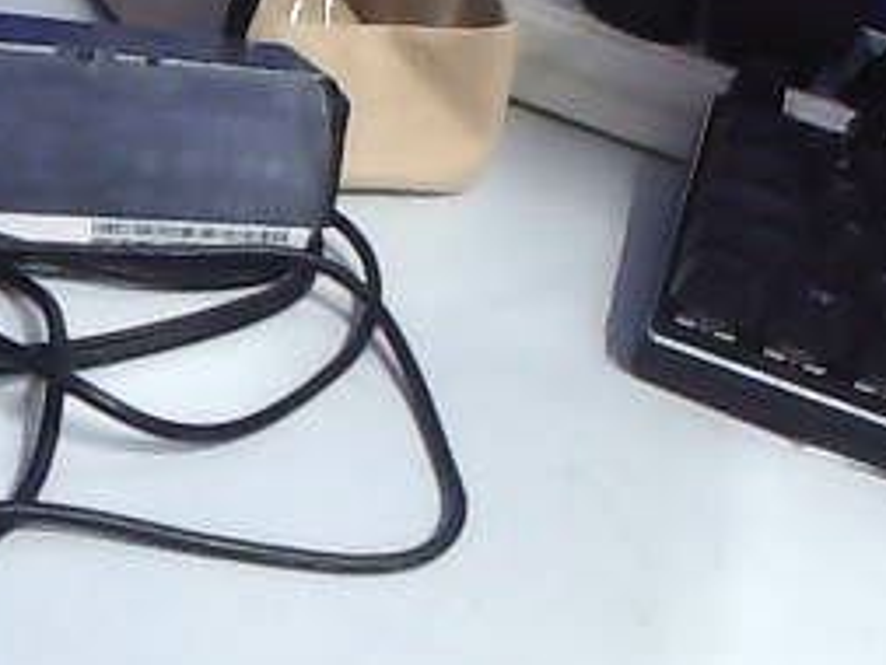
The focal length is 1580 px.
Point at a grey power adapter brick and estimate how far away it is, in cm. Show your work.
Position in the image: (43, 131)
Opposite edges: (78, 240), (100, 25)
Size in pixels = sqrt((100 - 78)**2 + (240 - 25)**2) = 216 px
Actual size ~ 4.9 cm
Distance = focal length * actual size / size in pixels = 1580 * 4.9 / 216 = 35.8 cm
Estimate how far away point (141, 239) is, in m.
0.376
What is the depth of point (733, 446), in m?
0.400
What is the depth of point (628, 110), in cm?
51.1
